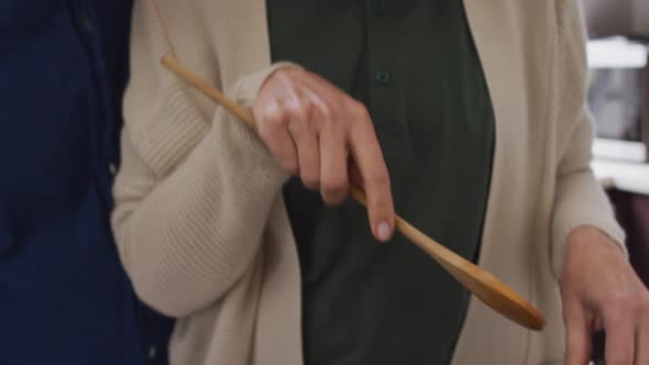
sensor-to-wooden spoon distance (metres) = 0.539
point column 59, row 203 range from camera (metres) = 0.715
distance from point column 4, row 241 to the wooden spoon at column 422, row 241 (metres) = 0.353
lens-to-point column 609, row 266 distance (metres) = 0.665
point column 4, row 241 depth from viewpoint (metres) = 0.682
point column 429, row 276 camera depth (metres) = 0.721
